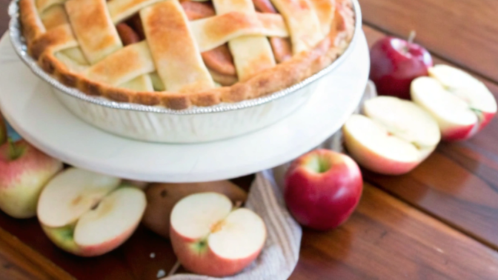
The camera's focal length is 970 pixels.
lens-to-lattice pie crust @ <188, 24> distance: 69.1 centimeters
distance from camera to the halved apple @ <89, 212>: 66.2 centimeters
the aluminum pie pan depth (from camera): 66.3 centimeters
